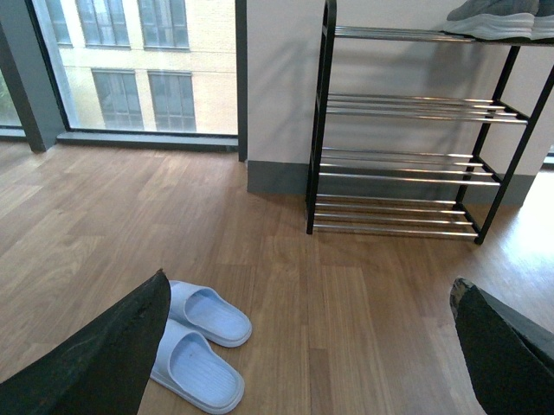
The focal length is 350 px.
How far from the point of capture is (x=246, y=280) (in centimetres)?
83.0

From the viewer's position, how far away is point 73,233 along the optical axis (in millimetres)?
1025

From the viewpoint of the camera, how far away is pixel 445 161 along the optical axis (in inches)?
41.85

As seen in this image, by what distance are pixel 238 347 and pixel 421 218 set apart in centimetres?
67.9

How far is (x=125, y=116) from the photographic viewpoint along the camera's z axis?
1.60 m

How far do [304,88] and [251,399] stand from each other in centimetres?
77.8

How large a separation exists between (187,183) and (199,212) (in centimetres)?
22.5

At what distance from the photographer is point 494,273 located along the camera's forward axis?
84.6 cm

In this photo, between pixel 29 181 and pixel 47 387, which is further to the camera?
pixel 29 181

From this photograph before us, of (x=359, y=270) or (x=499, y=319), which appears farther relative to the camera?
(x=359, y=270)

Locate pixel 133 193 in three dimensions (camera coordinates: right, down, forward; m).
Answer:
(-0.513, -0.069, 1.239)

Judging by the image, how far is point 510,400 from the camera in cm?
7.7

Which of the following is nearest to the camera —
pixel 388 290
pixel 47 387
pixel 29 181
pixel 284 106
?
pixel 47 387

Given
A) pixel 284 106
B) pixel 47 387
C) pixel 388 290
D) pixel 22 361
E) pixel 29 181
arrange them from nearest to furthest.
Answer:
pixel 47 387
pixel 22 361
pixel 388 290
pixel 284 106
pixel 29 181

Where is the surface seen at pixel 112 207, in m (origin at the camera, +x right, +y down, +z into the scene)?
(-0.547, -0.015, 1.151)

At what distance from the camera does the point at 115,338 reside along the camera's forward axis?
2.88 inches

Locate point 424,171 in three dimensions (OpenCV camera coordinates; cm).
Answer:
(46.1, -12.7, 107.0)

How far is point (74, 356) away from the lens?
0.07 m

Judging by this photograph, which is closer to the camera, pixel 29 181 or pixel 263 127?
pixel 263 127

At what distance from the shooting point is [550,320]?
730mm

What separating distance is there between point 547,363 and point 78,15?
70.69 inches

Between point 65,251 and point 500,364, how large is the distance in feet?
3.52

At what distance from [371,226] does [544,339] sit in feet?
3.19
